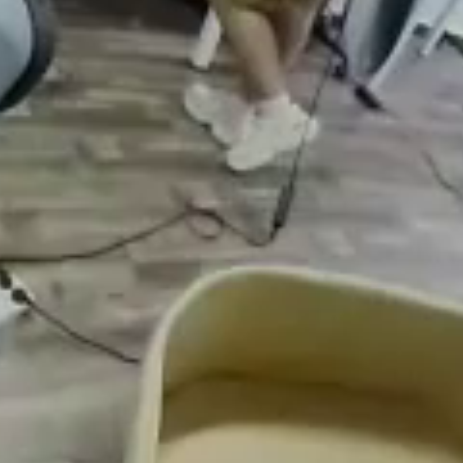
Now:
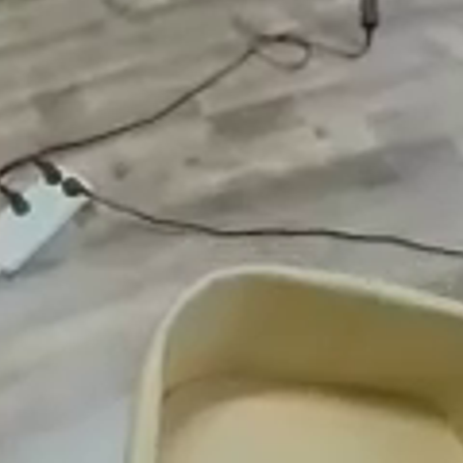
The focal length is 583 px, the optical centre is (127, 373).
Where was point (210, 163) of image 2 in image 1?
[128, 301]
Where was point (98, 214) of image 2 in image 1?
[34, 320]
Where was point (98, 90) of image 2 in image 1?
[53, 219]
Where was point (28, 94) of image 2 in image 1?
out of view
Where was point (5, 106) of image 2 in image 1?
out of view
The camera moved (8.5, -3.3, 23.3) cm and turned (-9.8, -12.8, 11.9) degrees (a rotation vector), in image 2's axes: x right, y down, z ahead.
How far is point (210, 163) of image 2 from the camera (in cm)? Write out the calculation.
Match in image 1: (128, 301)
Lens distortion: too large to triangulate
Depth by eye ≈ 101.8 cm
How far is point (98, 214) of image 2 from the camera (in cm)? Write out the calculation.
Match in image 1: (34, 320)
Lens distortion: small
Without the rotation = (34, 320) rotated by (9.8, 12.8, -11.9) degrees = (144, 226)
Parallax in x = 144 - 98 = 46 px
Pixels from centre = 144 - 127 = 17 px
Depth = (focal length · move right - pixels from centre · move ahead) / parallax = (583 · 8.5 - 17 · 23.3) / 46 = (4955.5 - 396.1) / 46 = 4559.4 / 46 = 99.1 cm
